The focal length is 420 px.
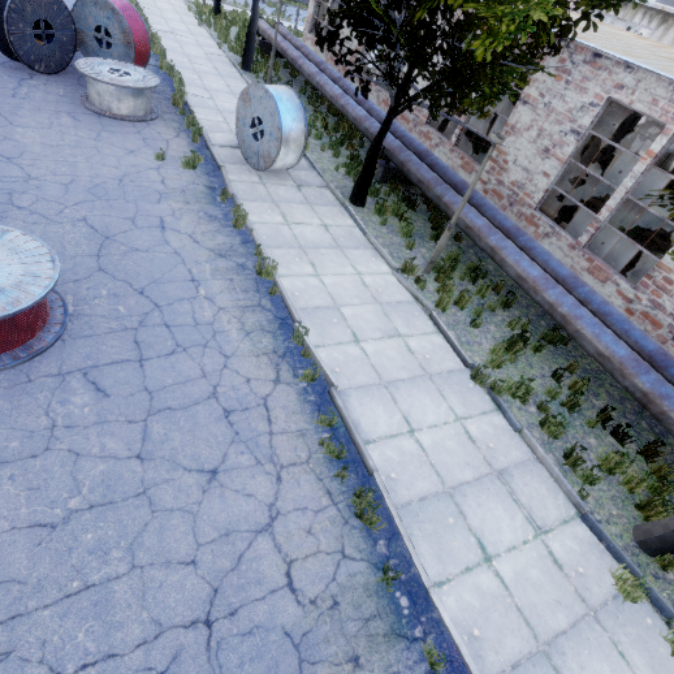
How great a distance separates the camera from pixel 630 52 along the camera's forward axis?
11.1 m

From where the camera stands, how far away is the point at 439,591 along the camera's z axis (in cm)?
494

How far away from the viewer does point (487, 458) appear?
21.8 ft

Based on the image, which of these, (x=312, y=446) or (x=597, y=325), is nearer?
(x=312, y=446)

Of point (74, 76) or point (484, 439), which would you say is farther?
point (74, 76)

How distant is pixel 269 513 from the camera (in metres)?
5.02

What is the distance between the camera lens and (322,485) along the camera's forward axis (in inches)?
216

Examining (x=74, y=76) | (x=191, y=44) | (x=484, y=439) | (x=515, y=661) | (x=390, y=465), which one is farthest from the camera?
(x=191, y=44)

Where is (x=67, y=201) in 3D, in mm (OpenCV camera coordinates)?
(-5360, -2689, 8250)

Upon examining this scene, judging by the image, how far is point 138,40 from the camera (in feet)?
42.3

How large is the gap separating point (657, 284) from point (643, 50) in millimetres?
7275

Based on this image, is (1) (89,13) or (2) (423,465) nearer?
(2) (423,465)

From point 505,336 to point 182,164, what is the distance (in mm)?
8855

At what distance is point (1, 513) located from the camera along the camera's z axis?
4.22 meters

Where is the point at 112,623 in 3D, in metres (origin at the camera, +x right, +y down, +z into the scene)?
(-2.11, 2.70, 3.85)

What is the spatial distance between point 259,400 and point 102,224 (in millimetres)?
4966

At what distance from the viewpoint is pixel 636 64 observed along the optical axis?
9.79 m

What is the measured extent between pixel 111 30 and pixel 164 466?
14015 mm

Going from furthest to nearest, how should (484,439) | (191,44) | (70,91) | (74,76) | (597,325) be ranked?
(191,44) → (74,76) → (70,91) → (597,325) → (484,439)

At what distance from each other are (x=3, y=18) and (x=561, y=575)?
1787 cm

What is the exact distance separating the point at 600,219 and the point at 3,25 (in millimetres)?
16919

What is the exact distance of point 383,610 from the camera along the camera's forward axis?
4608 millimetres

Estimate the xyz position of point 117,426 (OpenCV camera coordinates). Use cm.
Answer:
(-279, 114, 524)
